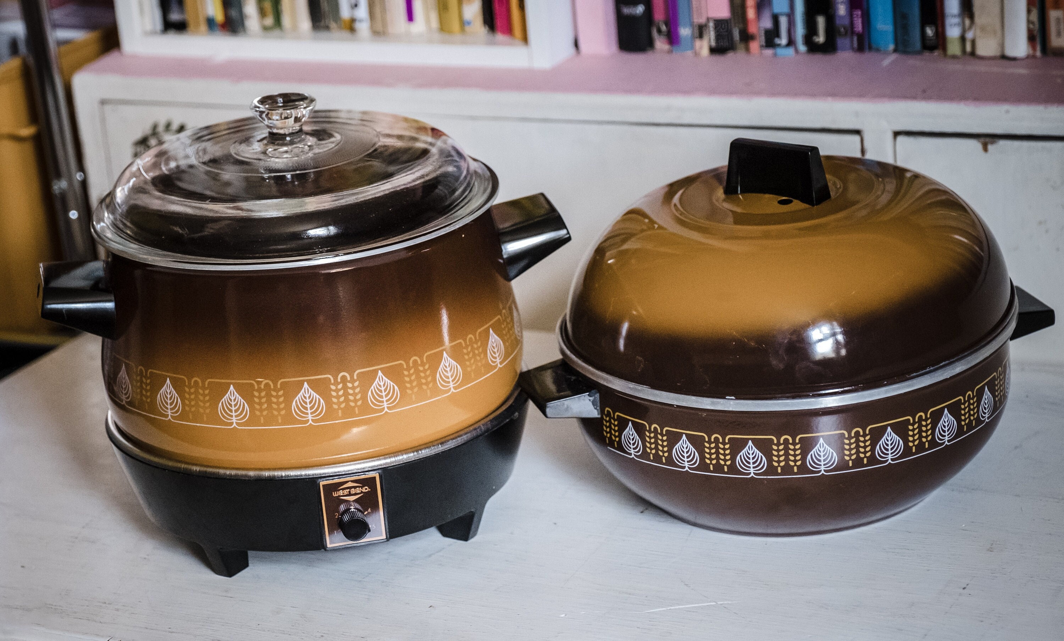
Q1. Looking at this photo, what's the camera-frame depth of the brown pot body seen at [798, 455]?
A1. Approx. 39.0 inches

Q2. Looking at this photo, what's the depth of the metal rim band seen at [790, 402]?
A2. Approx. 38.3 inches

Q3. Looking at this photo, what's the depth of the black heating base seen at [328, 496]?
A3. Approx. 40.2 inches

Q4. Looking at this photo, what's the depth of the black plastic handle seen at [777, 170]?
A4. Approx. 41.2 inches

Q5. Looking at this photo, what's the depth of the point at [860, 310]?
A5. Approx. 38.1 inches

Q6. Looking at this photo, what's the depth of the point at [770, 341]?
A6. Approx. 38.1 inches

